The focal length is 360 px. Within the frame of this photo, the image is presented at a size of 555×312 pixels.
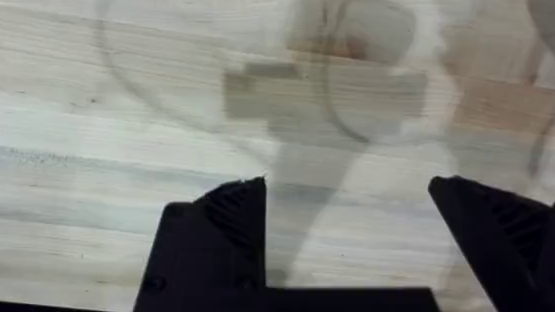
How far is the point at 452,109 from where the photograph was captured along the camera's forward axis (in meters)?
0.361

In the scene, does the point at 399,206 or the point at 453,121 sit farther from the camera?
the point at 399,206

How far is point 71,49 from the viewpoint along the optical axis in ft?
1.075

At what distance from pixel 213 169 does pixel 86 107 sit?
5.44 inches

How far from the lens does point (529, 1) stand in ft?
1.060

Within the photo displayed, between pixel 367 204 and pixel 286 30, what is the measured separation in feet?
0.673

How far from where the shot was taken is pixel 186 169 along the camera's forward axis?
0.382 m

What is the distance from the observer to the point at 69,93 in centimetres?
34.4

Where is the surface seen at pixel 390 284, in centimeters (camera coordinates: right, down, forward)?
(14.0, 16.0, 45.5)

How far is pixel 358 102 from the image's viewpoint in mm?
356

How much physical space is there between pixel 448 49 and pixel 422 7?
4.6cm

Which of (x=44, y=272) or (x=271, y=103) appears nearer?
(x=271, y=103)

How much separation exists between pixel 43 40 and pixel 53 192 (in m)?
0.163

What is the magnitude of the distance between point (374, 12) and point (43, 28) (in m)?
0.295

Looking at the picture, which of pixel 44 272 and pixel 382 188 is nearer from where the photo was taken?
pixel 382 188

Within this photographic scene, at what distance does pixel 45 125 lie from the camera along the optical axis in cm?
35.7

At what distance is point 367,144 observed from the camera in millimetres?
374

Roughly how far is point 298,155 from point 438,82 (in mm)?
150

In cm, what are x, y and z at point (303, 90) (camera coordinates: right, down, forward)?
(2.5, -6.3, 35.0)

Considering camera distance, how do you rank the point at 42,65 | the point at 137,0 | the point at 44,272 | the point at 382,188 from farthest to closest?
the point at 44,272
the point at 382,188
the point at 42,65
the point at 137,0

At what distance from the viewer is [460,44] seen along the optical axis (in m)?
0.336

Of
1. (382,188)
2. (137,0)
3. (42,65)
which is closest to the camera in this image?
(137,0)

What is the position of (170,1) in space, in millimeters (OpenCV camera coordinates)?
(-93, -134, 314)
